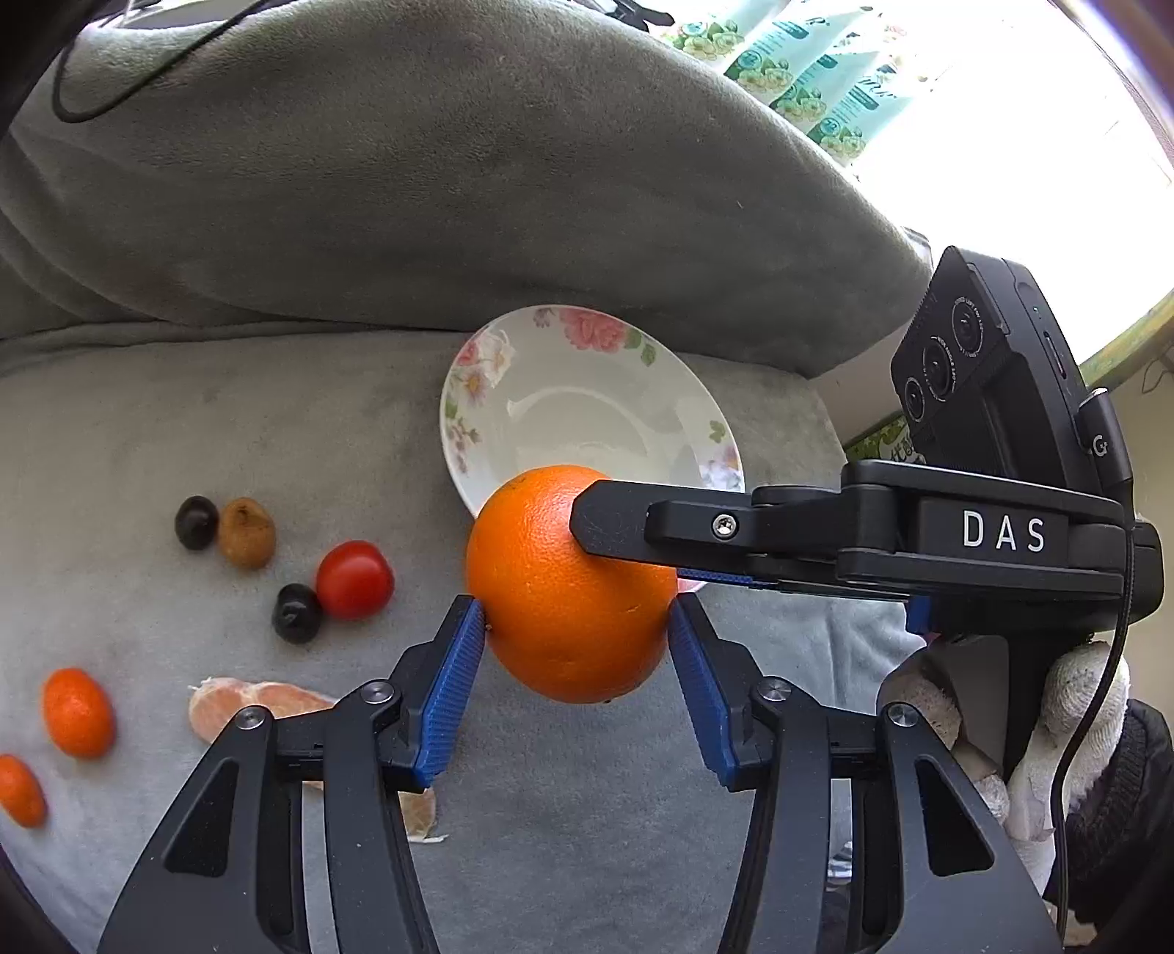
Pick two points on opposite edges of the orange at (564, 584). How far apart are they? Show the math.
Real size ≈ 6.8 cm
Edge pixels: (496, 492), (638, 685)
Size in pixels = sqrt((638 - 496)^2 + (685 - 492)^2) = 240 px
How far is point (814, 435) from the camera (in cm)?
38.3
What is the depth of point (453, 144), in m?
0.13
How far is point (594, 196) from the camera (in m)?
0.19
